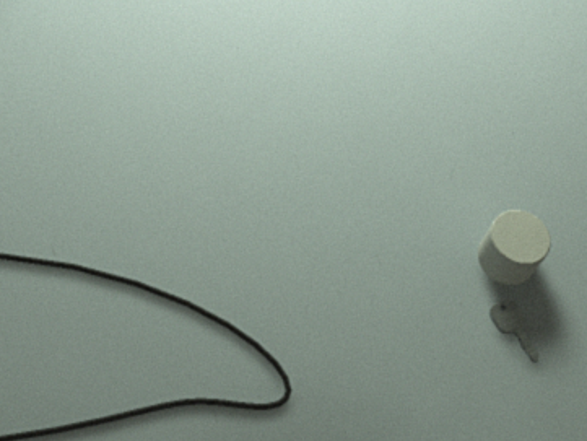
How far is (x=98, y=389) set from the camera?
0.620 m

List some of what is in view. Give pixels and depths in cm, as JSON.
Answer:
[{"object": "cylinder", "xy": [514, 246], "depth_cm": 66.4}, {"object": "key", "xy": [513, 324], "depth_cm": 67.1}]

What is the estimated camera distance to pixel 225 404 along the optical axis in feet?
2.042

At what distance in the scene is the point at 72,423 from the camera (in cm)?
60.6

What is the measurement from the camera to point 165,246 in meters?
0.670

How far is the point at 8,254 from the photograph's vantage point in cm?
65.0

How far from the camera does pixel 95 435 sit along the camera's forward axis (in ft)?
1.993

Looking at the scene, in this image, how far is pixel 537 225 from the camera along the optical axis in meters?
0.674

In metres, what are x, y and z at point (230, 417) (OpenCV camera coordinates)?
(-0.038, 0.119, 0.623)

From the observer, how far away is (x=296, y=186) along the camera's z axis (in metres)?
0.704

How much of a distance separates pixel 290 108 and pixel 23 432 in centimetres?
28.9

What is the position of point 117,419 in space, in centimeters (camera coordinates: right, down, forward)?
(-10.4, 11.8, 61.1)
